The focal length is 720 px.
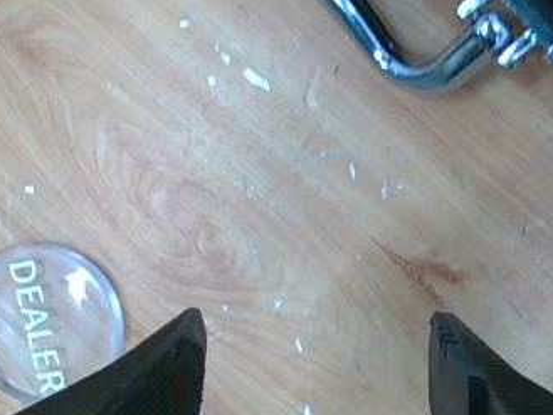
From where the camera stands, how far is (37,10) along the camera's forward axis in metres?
0.225

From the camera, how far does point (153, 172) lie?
0.222 meters

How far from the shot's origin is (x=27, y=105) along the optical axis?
22.8 centimetres

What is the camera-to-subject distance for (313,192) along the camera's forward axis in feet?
0.695

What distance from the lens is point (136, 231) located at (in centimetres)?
22.4

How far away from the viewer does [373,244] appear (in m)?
0.209

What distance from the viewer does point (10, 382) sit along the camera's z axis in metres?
0.236

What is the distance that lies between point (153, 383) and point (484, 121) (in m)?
0.131

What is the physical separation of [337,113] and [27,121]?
0.311 ft

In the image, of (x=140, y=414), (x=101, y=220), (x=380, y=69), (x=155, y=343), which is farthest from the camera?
(x=101, y=220)

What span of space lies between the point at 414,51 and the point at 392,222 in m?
0.049

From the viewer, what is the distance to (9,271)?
0.233 metres

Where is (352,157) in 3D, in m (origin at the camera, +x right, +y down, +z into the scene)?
(0.022, -0.014, 0.209)

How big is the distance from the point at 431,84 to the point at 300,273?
0.066 meters

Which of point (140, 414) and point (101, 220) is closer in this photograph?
point (140, 414)

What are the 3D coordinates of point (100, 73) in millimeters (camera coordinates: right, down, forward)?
(-52, -40, 223)

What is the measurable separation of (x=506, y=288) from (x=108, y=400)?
0.137 metres

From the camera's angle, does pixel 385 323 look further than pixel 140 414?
Yes

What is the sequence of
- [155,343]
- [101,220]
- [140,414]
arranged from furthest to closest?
1. [101,220]
2. [155,343]
3. [140,414]

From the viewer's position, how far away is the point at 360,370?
21.3cm

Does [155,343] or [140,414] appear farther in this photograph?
[155,343]

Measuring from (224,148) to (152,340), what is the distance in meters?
0.100

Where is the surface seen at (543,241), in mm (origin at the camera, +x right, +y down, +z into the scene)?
(76, 10, 199)
